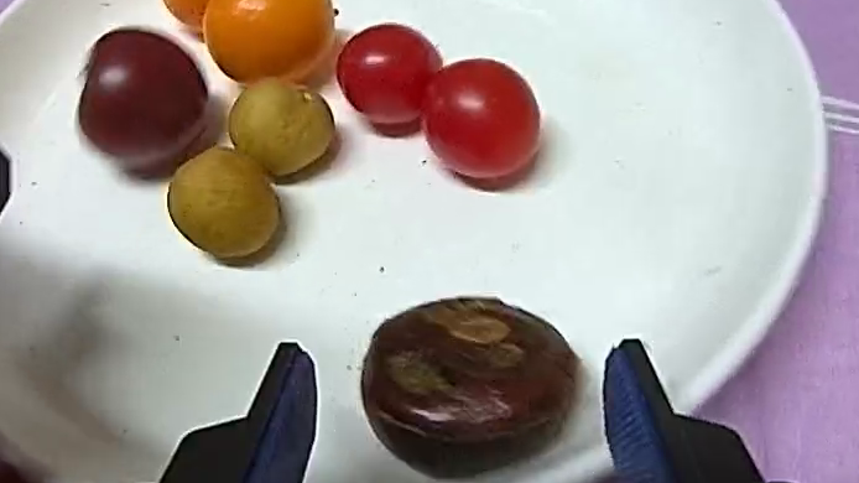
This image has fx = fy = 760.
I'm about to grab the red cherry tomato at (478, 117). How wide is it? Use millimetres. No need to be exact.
29 mm
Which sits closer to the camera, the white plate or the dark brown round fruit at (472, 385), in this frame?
The dark brown round fruit
